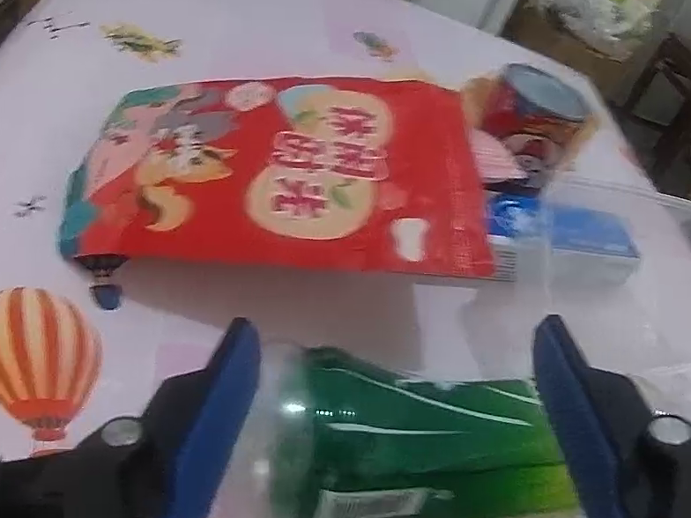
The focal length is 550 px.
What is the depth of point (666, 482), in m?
0.07
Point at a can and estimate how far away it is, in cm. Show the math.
Position in the image: (535, 111)
Edge pixels: (486, 105), (565, 155)
Apparent size = sqrt((565 - 486)^2 + (155 - 105)^2) = 93 px
Actual size ≈ 6.1 cm
Depth = focal length * actual size / apparent size = 550 * 6.1 / 93 = 36.1 cm
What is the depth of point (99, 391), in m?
0.19
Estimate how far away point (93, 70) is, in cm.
33.3
